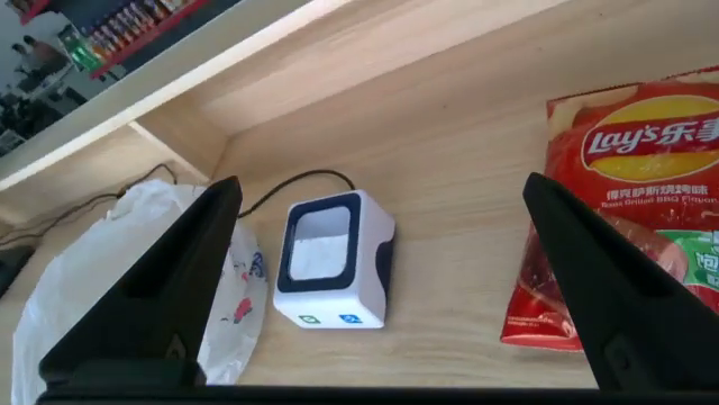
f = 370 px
Which one is less deep in the scene, the spot at (620, 288) or the spot at (558, 201)?
spot at (620, 288)
If you measured from the camera, would the spot at (538, 182) or the spot at (175, 269) be closer?
spot at (175, 269)
Find the distance between the spot at (637, 257) and the spot at (538, 182). Report lengths in cm. A rough figure will do.
4
In this picture, how far from the camera is the spot at (551, 212), in cm? A rough figure will do.
10
Give me the range from the camera to the spot at (637, 257). Report lengths in cm. A rough figure will do.
8
What depth does the camera see the spot at (576, 246) at, in cm? A rough figure will do.
9
Calculate the distance from the spot at (620, 288) to the spot at (558, 201). Report lengths in cm. A rough figure will do.
3
